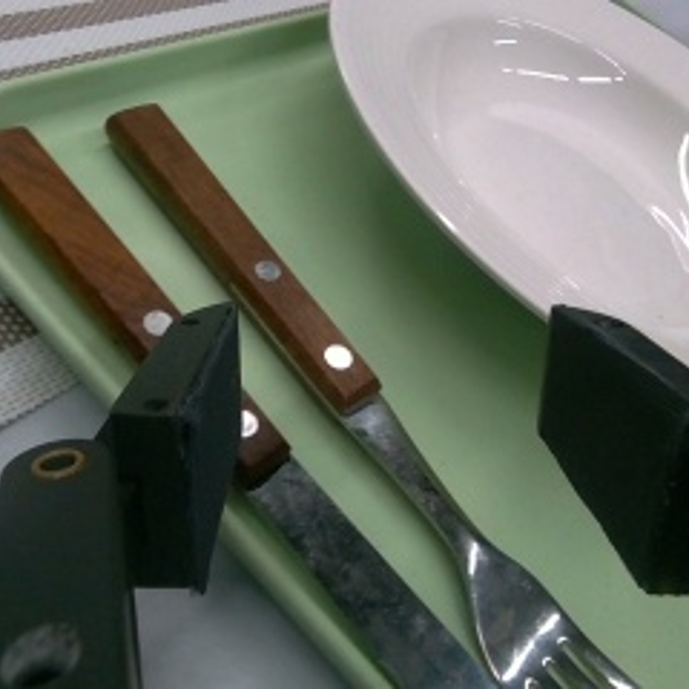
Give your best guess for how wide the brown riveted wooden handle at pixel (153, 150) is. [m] 0.014
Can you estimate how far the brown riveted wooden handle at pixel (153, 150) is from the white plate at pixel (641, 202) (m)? 0.184
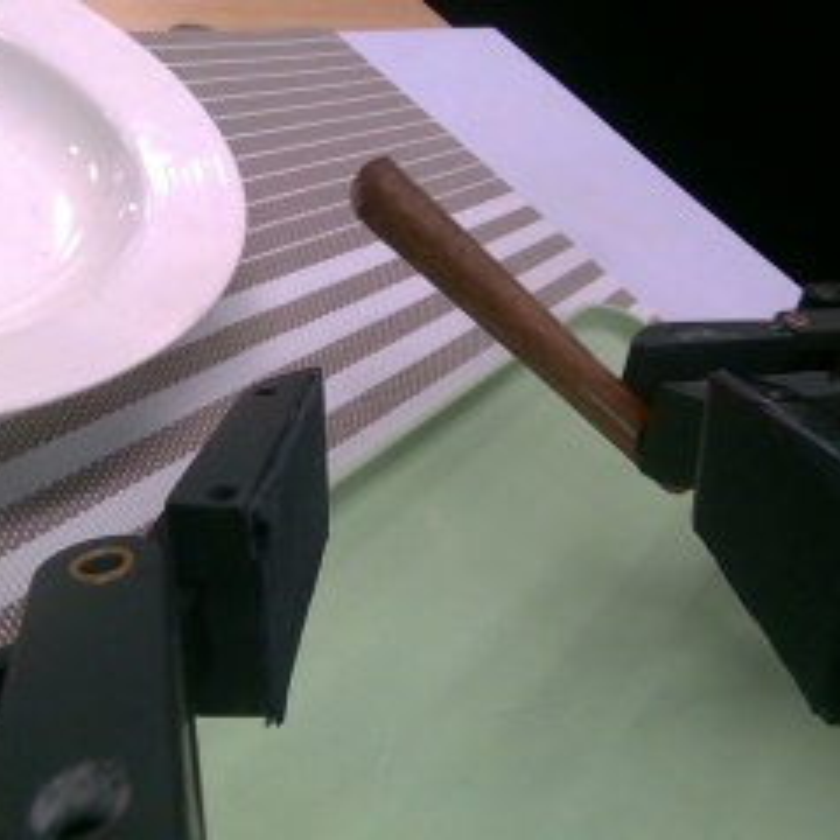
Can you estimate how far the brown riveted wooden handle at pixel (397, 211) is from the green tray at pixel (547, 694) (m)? 0.153
